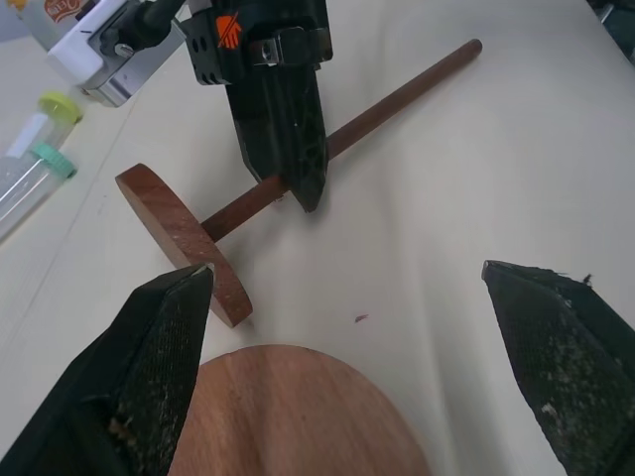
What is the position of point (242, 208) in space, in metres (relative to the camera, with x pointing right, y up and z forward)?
(-0.037, 0.015, 0.193)

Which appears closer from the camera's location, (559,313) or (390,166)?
(559,313)

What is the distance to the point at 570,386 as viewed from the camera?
2.68 inches

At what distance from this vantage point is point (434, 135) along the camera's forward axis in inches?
9.69

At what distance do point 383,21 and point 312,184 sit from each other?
0.230 meters

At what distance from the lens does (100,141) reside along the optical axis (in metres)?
0.379

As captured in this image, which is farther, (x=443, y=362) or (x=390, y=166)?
(x=390, y=166)

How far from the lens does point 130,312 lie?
0.226 ft

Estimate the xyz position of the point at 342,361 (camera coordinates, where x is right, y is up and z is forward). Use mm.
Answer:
(11, -53, 171)

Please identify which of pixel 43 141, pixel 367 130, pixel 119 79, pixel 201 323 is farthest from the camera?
pixel 43 141

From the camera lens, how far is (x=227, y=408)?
17.4cm

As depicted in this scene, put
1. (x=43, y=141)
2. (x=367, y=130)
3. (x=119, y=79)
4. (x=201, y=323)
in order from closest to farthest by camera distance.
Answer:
(x=201, y=323) < (x=119, y=79) < (x=367, y=130) < (x=43, y=141)

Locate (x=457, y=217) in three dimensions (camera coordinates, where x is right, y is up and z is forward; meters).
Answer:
(0.075, 0.012, 0.208)

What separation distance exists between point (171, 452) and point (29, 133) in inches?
16.49

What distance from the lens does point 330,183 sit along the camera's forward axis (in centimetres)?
24.7

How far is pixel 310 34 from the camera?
0.158 metres

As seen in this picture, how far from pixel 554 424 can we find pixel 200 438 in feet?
0.475

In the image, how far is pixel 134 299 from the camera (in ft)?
0.237

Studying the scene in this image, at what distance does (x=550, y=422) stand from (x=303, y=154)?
15.0 cm

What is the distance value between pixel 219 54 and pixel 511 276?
139 mm

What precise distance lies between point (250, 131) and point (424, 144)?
0.108 m

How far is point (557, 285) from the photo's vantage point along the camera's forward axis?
73 millimetres

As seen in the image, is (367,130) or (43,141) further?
(43,141)
